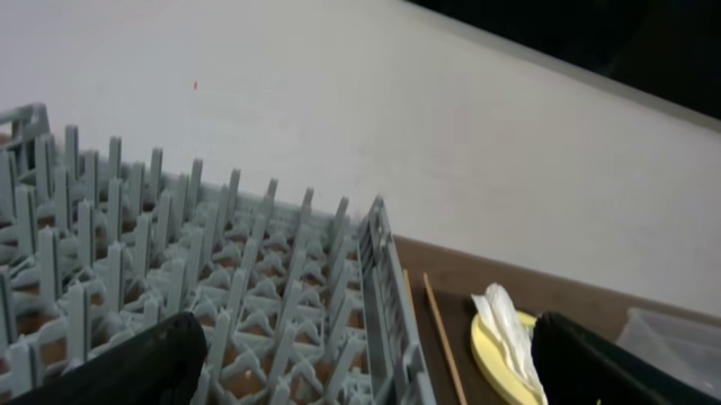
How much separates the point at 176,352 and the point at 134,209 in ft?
1.54

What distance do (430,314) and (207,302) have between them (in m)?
0.29

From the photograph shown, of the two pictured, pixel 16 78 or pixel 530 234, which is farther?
pixel 530 234

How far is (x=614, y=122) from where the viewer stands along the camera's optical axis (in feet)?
2.06

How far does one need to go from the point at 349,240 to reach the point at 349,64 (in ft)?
0.91

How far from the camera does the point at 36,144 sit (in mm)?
462

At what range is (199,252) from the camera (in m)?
0.42

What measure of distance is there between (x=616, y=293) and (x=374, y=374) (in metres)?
0.67

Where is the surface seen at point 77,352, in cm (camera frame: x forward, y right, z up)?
(28.8, -22.8, -11.9)

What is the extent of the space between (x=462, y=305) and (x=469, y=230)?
0.606 feet

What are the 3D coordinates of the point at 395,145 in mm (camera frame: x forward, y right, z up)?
(617, 55, 97)

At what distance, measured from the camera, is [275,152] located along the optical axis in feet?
2.00

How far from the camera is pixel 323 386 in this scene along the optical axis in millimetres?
344

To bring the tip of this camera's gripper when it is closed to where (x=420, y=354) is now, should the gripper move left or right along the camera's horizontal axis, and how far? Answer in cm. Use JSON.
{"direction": "right", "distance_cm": 4.9}

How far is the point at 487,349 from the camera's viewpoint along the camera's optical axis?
0.48 m

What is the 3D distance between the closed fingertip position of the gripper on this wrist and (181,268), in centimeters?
28.0

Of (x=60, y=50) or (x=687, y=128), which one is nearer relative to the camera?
(x=60, y=50)

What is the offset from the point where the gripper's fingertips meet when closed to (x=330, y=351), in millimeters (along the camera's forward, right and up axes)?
(284, -33, -121)

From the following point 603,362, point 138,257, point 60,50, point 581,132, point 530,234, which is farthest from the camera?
point 530,234

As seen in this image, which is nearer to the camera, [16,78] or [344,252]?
[344,252]

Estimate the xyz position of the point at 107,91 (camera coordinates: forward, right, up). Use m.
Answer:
(0.553, -0.390, 0.171)

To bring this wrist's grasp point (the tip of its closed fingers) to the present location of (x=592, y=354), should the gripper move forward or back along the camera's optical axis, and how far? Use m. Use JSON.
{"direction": "back", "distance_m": 0.023}

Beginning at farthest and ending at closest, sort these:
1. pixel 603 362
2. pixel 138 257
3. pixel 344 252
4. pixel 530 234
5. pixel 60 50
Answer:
pixel 530 234, pixel 60 50, pixel 344 252, pixel 138 257, pixel 603 362

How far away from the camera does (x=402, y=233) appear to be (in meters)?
0.69

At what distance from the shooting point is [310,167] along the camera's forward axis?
2.041 ft

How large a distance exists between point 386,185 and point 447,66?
216 mm

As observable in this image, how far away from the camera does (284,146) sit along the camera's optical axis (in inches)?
23.81
